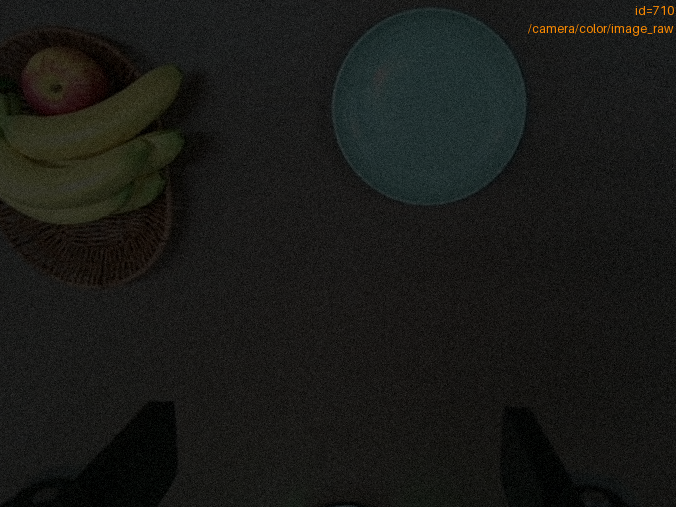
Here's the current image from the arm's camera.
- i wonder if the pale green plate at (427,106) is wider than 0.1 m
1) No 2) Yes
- 2) Yes
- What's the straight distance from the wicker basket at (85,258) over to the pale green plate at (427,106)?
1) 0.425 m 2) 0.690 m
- 1) 0.425 m
